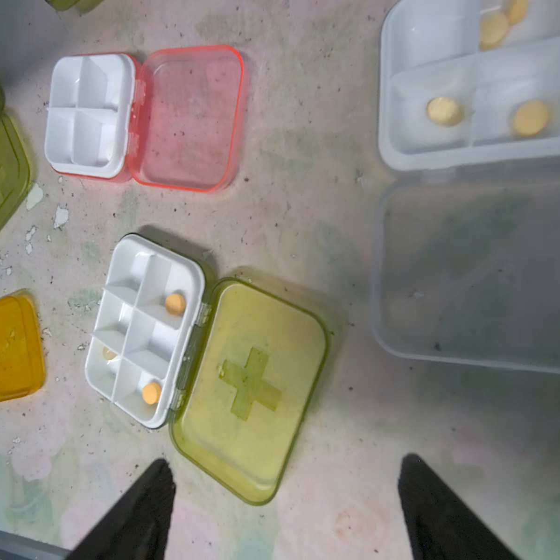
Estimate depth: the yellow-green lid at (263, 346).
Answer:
Approx. 169 millimeters.
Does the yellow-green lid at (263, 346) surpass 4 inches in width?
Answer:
No.
